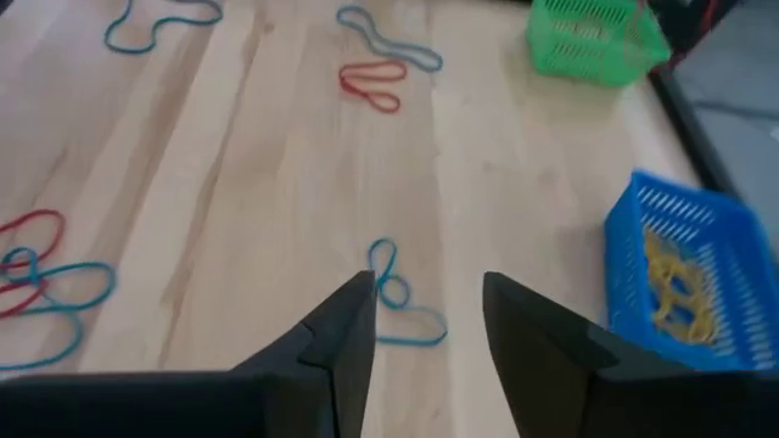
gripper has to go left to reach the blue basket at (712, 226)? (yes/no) No
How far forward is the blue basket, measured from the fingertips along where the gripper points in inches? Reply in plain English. Approx. 9.1 inches.
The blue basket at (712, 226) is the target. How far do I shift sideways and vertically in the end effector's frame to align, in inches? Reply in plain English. Move 11.0 inches right and 2.9 inches down.
